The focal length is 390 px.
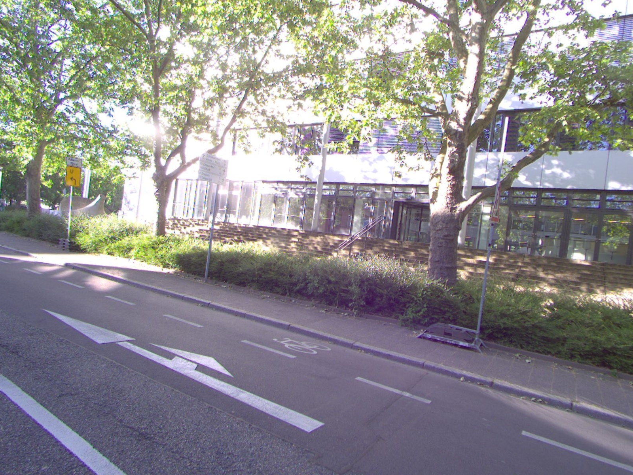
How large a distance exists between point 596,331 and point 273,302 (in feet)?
21.7

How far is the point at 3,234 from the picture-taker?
19125 millimetres

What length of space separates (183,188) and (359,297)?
28454 millimetres

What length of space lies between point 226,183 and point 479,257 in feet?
32.8

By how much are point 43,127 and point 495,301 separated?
21.6m

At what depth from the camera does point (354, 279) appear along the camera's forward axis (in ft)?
28.9

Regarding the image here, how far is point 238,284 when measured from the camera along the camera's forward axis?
36.1 ft

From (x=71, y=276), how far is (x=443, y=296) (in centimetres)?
932

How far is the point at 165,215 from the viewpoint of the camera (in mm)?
14174

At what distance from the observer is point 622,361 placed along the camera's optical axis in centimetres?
633

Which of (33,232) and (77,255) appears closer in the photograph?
(77,255)

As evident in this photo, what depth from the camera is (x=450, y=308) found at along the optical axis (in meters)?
7.87

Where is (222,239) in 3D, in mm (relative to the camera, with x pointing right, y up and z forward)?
(-5045, -109, 21037)

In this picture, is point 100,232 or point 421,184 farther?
point 421,184

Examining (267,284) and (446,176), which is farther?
(267,284)

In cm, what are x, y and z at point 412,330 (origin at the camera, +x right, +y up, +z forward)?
(199, -184, 796)

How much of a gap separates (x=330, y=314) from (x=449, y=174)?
4.00 metres

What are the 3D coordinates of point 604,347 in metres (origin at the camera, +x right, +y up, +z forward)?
(4.87, -1.79, 6.47)

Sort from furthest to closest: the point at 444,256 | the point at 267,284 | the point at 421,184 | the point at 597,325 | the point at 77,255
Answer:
the point at 421,184, the point at 77,255, the point at 267,284, the point at 444,256, the point at 597,325

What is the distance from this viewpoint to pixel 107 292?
28.4ft

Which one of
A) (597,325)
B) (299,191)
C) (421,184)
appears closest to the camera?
(597,325)

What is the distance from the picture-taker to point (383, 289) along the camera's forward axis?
865 centimetres

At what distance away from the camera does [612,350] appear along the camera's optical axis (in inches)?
256
